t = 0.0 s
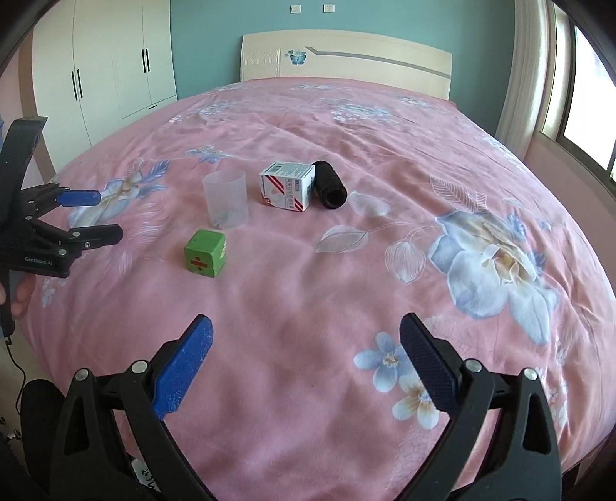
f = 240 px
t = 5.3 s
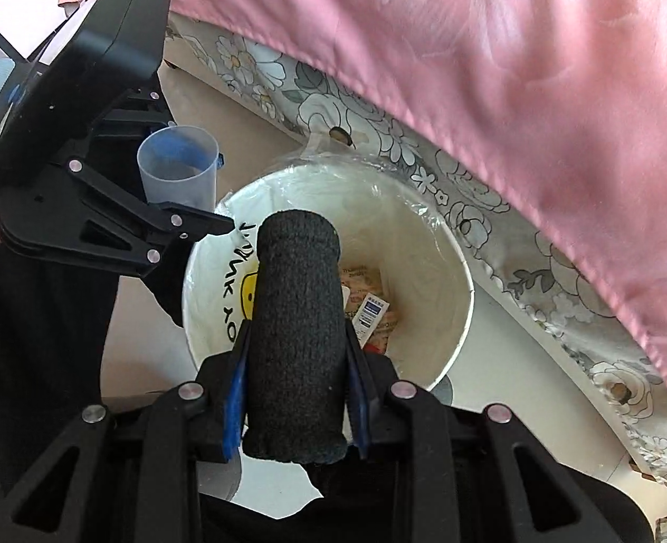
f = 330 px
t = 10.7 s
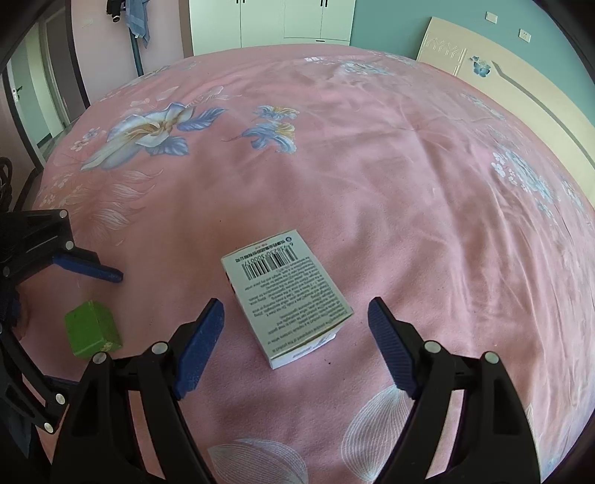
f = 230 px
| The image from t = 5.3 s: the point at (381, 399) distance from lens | 81 mm |
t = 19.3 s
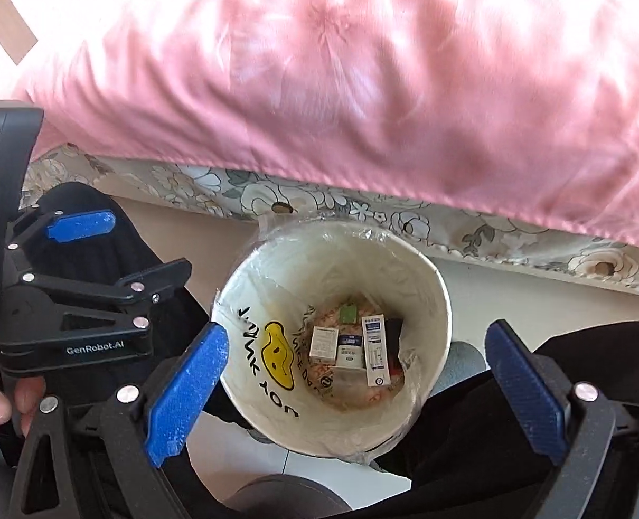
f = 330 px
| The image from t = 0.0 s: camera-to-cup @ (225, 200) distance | 228 mm |
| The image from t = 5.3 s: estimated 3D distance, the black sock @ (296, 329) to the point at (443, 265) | 216 mm |
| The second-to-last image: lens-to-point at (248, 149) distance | 210 mm |
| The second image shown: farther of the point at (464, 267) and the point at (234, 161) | The point at (234, 161) |
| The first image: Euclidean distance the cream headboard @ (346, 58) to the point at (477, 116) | 1205 mm |
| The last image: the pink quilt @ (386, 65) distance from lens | 154 mm |
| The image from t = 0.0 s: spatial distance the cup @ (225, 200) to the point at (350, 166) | 216 mm |
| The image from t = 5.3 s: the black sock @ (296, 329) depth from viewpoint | 92 mm |
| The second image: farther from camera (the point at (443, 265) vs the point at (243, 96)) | The point at (243, 96) |
